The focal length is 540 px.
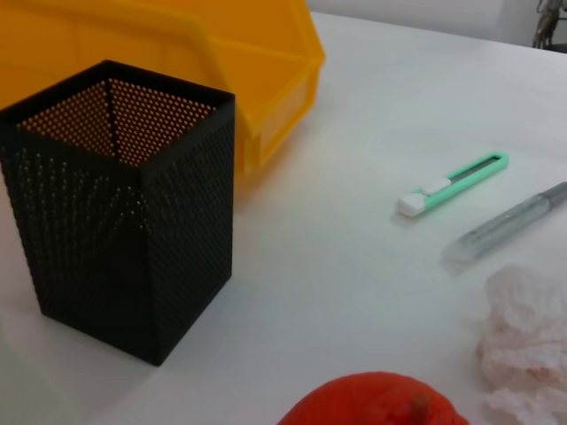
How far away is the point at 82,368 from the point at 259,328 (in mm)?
84

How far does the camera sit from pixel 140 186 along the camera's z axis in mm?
190

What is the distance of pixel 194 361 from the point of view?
0.837 ft

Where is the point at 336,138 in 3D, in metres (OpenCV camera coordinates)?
(0.048, -0.062, 0.439)

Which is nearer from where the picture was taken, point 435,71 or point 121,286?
point 121,286

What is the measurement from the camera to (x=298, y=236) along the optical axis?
1.099 feet

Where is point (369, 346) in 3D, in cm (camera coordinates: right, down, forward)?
(4.6, 6.6, 26.9)

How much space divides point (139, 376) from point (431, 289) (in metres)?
0.164

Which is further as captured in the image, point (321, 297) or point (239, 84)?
point (239, 84)

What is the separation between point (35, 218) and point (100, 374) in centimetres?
7.7

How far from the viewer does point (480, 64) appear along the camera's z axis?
0.592 metres

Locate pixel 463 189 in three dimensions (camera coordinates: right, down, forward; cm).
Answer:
(13.4, -1.8, 39.0)

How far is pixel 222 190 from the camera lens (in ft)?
0.832

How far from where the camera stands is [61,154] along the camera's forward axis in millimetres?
198

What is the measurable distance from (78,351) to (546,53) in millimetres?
607

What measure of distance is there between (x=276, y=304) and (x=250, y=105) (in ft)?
0.685

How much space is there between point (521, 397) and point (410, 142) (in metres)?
0.242

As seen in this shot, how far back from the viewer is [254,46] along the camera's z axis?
418 mm

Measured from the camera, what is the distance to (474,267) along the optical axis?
0.323 metres

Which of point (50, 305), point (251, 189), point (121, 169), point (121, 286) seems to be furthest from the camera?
point (251, 189)

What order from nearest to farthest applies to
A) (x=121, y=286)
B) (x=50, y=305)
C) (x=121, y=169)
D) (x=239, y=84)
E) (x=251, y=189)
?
(x=121, y=169) → (x=121, y=286) → (x=50, y=305) → (x=251, y=189) → (x=239, y=84)

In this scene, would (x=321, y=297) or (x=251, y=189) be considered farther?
(x=251, y=189)

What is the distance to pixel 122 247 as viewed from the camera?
213 millimetres
